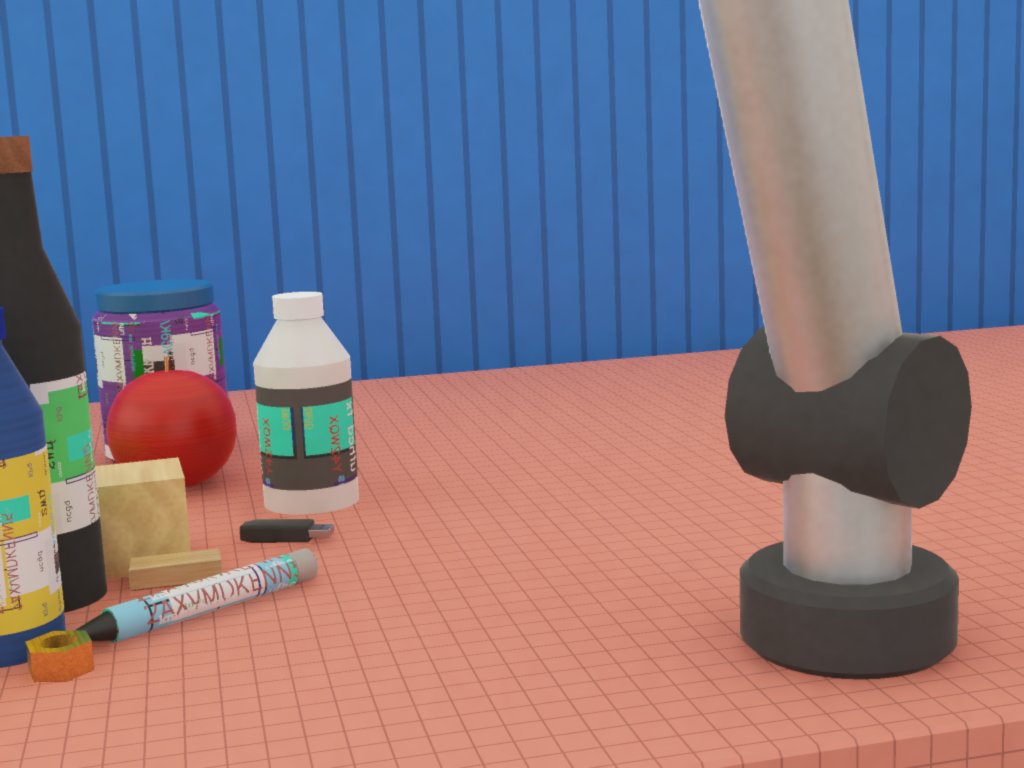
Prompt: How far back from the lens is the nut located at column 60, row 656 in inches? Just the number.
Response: 23.5

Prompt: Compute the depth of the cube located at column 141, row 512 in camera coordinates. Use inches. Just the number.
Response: 28.9

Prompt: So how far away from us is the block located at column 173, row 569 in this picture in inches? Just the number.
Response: 28.2

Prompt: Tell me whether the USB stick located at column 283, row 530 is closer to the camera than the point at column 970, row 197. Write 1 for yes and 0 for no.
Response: 1

